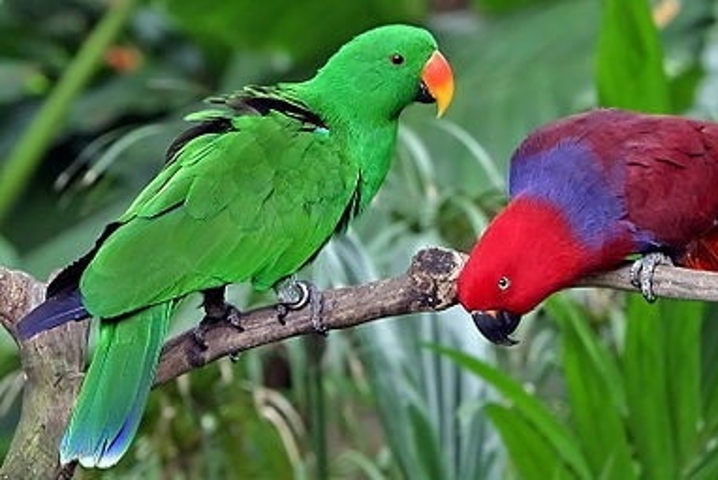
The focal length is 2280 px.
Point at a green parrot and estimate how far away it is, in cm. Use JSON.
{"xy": [235, 217], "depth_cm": 144.2}
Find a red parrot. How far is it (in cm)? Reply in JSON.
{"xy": [617, 211], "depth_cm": 145.2}
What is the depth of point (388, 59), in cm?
154.5
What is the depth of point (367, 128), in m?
1.530
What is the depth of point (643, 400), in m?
1.621
